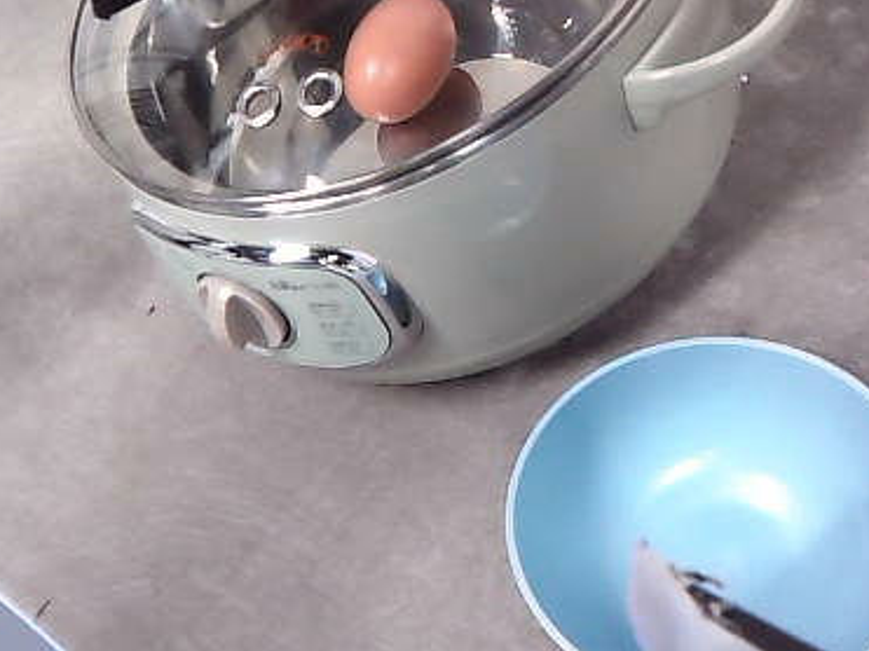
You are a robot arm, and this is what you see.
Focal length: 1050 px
Input: Tell me the sideways offset of the bowl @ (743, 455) relative to the end effector.
[a] 15.8 centimeters to the right [b] 15.8 centimeters to the left
Output: [a] 15.8 centimeters to the right
Input: How far in front of the end effector tip, along its axis, is the lid?
[a] 17.3 centimeters [b] 3.7 centimeters [c] 37.4 centimeters [d] 8.1 centimeters
Output: [c] 37.4 centimeters
Input: Work out whether, in its camera frame, the gripper shifts up or down to point straight at the lid.
[a] down [b] up
Output: [b] up
Input: Lining up with the brown egg @ (399, 52) — what's the left/right and up/down move for the gripper?
[a] 4.8 centimeters to the right; 4.5 centimeters down [b] 4.8 centimeters to the right; 4.5 centimeters up [c] 4.8 centimeters to the left; 4.5 centimeters up [d] 4.8 centimeters to the left; 4.5 centimeters down
Output: [b] 4.8 centimeters to the right; 4.5 centimeters up
Input: Tell me whether the jaws would still fall short of the bowl once pushed 52 centimeters along their axis.
[a] No [b] Yes
Output: [a] No
Input: How deep is the brown egg @ (399, 52) relative to the fingertips, in the gripper's pointing direction?
[a] 32.7 centimeters [b] 67.6 centimeters
Output: [a] 32.7 centimeters
Input: The lid on the left side of the tool?
[a] Yes [b] No
Output: [a] Yes
